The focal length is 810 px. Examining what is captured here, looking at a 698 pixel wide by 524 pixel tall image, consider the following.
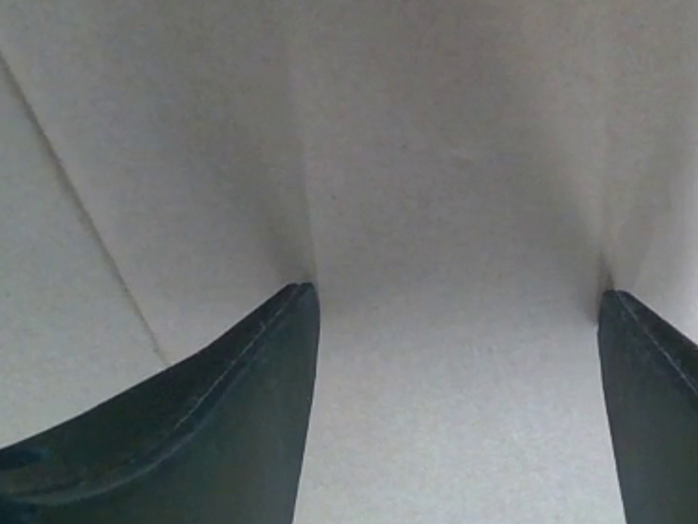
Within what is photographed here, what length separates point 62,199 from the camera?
0.493 ft

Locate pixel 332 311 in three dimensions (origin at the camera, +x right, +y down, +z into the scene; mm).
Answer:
(-2, 9, 155)

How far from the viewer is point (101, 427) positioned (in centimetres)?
8.9

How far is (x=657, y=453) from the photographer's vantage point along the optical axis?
100 millimetres

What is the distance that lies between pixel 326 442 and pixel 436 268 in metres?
0.048

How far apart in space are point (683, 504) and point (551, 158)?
0.209 ft

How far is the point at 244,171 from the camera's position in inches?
5.62

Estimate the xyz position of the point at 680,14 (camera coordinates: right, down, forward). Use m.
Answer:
(0.052, -0.039, 0.118)

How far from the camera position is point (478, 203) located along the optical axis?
0.139 metres

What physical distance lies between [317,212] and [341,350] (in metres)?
0.030

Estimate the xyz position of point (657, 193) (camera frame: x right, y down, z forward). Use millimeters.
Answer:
(54, -12, 133)

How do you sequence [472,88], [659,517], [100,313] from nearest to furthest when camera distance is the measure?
[659,517] < [472,88] < [100,313]

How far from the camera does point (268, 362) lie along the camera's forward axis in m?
0.113

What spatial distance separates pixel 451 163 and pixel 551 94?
0.068 ft

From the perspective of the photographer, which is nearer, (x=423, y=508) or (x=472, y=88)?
(x=472, y=88)

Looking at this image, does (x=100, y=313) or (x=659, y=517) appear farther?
(x=100, y=313)

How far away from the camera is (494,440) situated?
0.544ft

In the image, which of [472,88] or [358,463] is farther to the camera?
[358,463]

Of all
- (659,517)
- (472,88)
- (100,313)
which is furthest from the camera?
(100,313)

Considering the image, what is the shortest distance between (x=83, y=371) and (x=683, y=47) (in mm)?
128

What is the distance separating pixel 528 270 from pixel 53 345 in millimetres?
93

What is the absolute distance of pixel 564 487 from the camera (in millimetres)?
170

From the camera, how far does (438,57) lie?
0.418 ft
